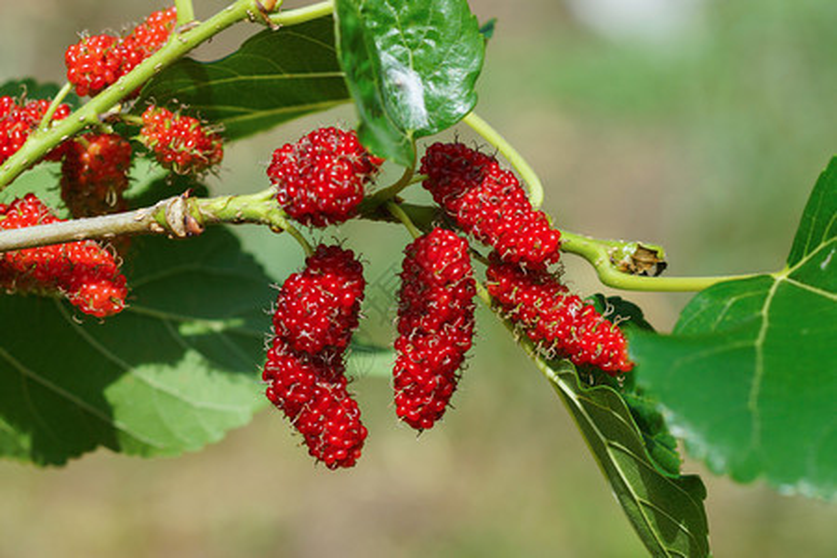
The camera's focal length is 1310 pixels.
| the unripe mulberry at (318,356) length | 27 mm |
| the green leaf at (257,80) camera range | 182 mm |
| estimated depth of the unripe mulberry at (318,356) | 160 mm |
